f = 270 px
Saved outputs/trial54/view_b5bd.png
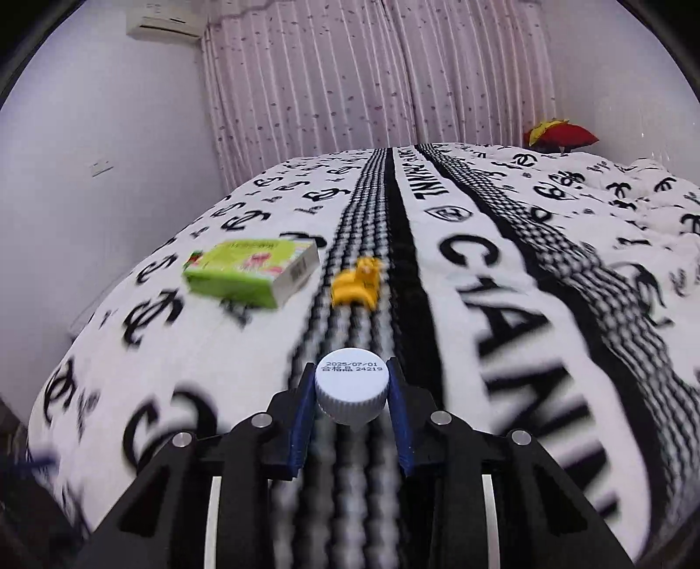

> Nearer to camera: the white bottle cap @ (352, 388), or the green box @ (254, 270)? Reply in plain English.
That would be the white bottle cap.
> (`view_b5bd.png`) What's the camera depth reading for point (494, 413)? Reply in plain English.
I'd estimate 13.2 cm.
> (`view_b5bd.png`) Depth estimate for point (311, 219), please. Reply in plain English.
Its depth is about 42.7 cm.
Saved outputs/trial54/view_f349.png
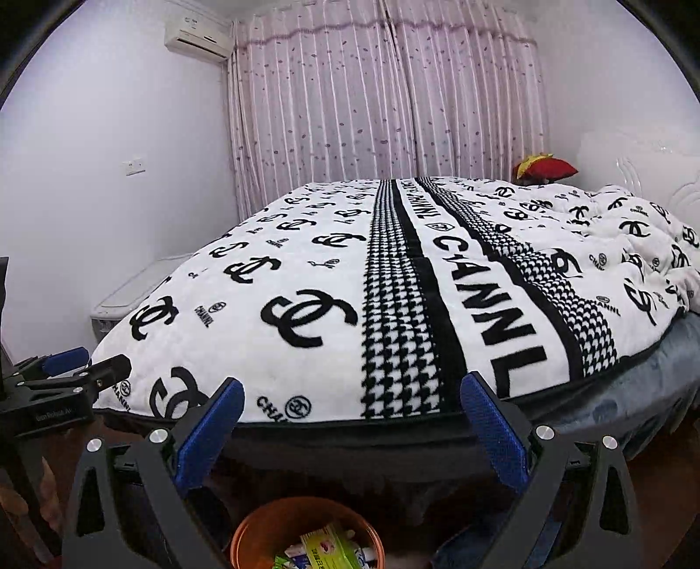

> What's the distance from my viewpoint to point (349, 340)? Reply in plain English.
Point (349, 340) sits about 28.4 cm away.
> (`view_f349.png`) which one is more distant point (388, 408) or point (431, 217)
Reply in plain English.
I think point (431, 217).
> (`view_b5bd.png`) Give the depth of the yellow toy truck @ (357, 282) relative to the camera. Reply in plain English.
Its depth is about 22.2 cm.
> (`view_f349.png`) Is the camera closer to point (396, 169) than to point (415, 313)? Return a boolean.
false
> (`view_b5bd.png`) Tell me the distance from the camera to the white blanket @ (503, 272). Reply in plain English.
It's about 23.8 cm away.
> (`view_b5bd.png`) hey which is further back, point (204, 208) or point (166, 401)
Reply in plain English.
Point (204, 208), by depth.
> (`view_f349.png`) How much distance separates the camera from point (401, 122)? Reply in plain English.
Approximately 191.5 cm.
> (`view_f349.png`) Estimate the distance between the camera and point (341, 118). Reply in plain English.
About 198.1 cm.
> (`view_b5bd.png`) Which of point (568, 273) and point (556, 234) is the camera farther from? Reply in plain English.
Point (556, 234), I'd say.
